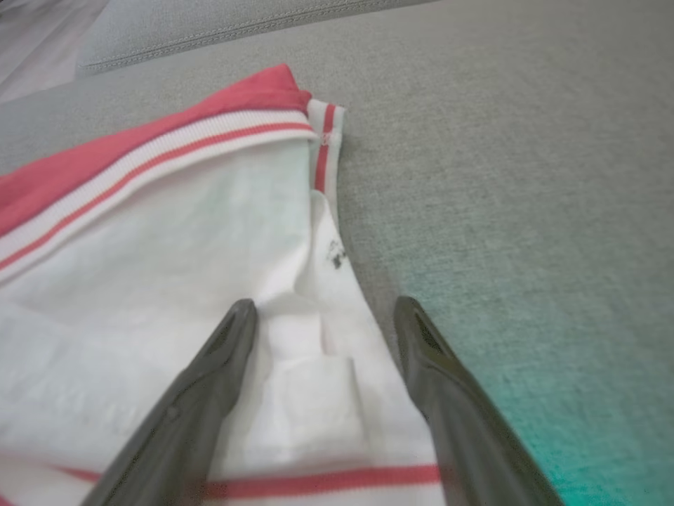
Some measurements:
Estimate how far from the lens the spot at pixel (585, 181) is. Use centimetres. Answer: From where the picture was taken, the spot at pixel (585, 181) is about 12.0 centimetres away.
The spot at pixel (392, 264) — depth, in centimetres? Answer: From the viewpoint of this photo, the spot at pixel (392, 264) is 10.6 centimetres away.
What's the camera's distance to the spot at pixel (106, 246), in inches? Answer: The spot at pixel (106, 246) appears at a camera distance of 3.8 inches.
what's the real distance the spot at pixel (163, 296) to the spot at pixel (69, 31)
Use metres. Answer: From the spot at pixel (163, 296) to the spot at pixel (69, 31) it is 2.314 metres.
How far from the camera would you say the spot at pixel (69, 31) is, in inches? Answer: The distance from the camera to the spot at pixel (69, 31) is 66.3 inches.
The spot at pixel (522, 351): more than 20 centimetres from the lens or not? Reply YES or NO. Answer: NO
